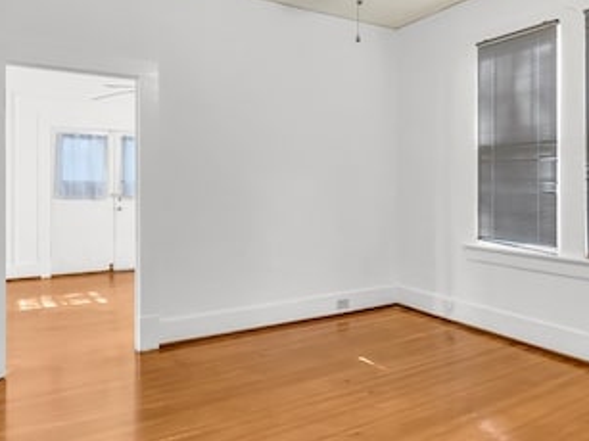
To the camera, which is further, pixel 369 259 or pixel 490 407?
pixel 369 259

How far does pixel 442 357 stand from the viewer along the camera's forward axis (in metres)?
3.62

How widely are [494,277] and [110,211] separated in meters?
5.68

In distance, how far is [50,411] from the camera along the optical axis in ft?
10.4

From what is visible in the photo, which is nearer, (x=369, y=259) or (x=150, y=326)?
(x=150, y=326)

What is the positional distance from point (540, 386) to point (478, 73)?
8.39 feet

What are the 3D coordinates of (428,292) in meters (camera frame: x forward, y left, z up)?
(4.79, -1.28, -0.67)

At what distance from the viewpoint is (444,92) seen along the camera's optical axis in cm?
456

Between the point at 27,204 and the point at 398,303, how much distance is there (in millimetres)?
5056

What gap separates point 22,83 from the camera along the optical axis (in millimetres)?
7101

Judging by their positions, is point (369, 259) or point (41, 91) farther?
point (41, 91)

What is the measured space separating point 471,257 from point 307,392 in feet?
6.36

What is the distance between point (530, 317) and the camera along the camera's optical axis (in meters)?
3.72

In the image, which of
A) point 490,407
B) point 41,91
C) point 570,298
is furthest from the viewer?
point 41,91

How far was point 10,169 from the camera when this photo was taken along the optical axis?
7363mm

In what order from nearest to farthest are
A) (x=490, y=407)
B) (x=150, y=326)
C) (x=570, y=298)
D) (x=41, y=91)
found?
(x=490, y=407)
(x=570, y=298)
(x=150, y=326)
(x=41, y=91)

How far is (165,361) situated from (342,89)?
277 centimetres

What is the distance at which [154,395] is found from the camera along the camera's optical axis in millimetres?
3287

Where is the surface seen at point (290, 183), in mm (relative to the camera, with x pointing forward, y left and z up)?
(4718, 0, 336)

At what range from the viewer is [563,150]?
3419 millimetres

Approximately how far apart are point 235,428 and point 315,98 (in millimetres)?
2988

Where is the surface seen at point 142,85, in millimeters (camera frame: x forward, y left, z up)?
(4046, 1058, 990)

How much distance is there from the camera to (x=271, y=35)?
4551mm
